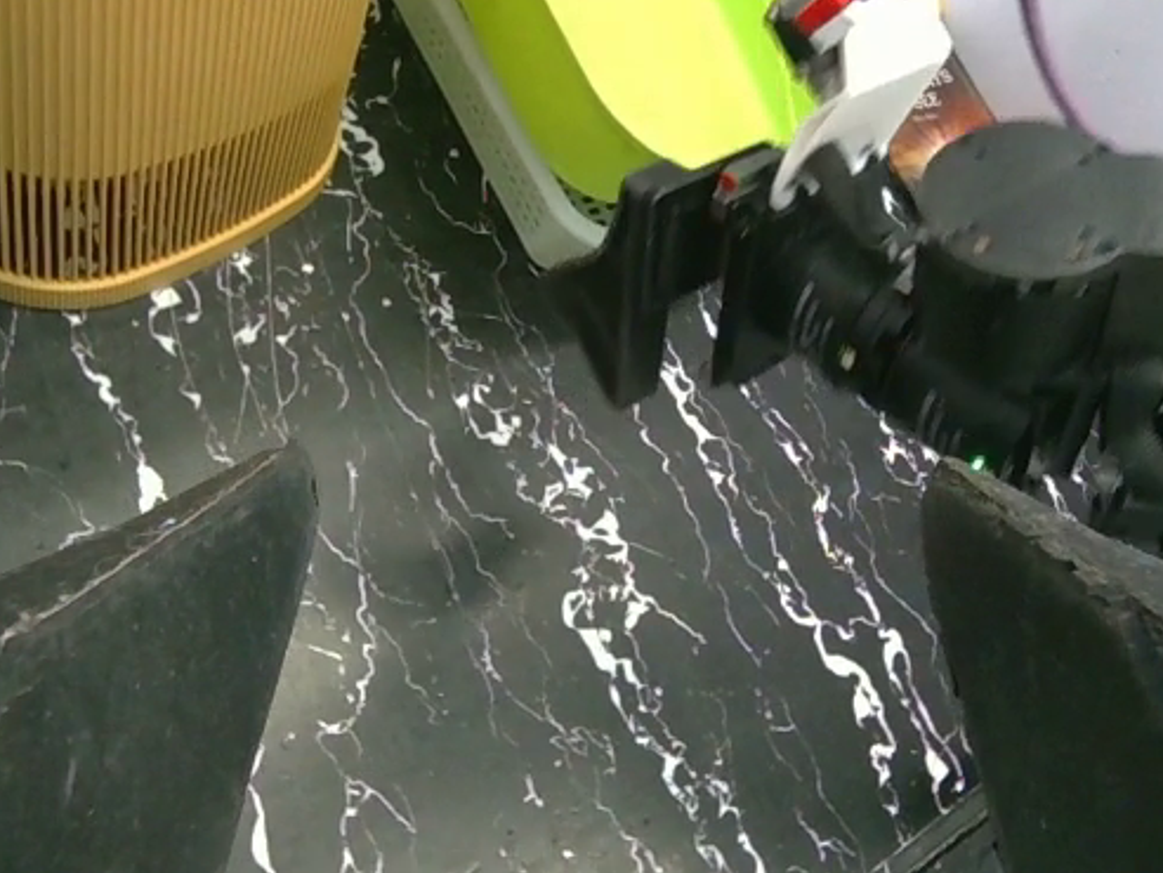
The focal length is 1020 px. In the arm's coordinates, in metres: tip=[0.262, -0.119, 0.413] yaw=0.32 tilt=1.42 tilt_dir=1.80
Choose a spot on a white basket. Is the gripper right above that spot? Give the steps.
White basket: pixel (557, 218)
Going straight down, the gripper lands at: (210, 765)
Error right in the picture ≈ 0.113 m
Error up in the picture ≈ 0.275 m
Picture right, in the arm's axes = (cos(yaw), sin(yaw)) = (cos(0.32), sin(0.32)) = (0.949, 0.315)
Picture up, in the arm's axes = (-sin(yaw), cos(yaw)) = (-0.315, 0.949)
Move = error right × picture right + error up × picture up = 0.113 × (0.949, 0.315) + 0.275 × (-0.315, 0.949) = (0.021, 0.297) m
New position = tip + move = (0.262, -0.119) + (0.021, 0.297) = (0.283, 0.178) m
Length of the move = √(0.021² + 0.297²) = 0.298 m
Lined up (within 0.02 m)? 0.298 ≥ 0.02, so no
